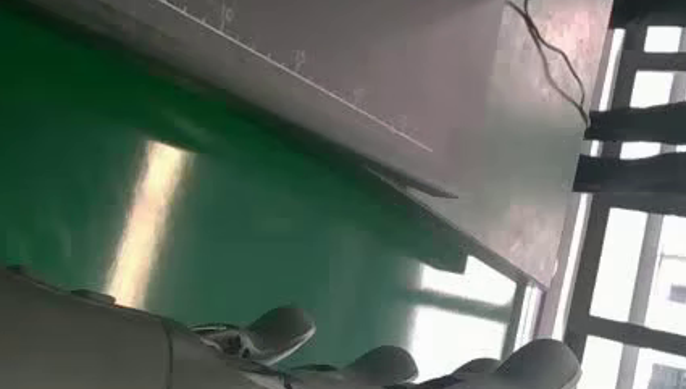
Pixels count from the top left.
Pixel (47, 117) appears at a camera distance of 13.6 inches.
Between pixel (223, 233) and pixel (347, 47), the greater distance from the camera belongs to pixel (223, 233).
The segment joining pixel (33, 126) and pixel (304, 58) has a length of 5.2 inches.
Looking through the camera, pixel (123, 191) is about 15.1 inches away.
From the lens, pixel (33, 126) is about 13.4 inches away.
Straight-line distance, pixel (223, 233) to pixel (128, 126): 3.8 inches.
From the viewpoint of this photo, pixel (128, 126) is 14.9 inches away.
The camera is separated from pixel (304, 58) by 13.4 inches.
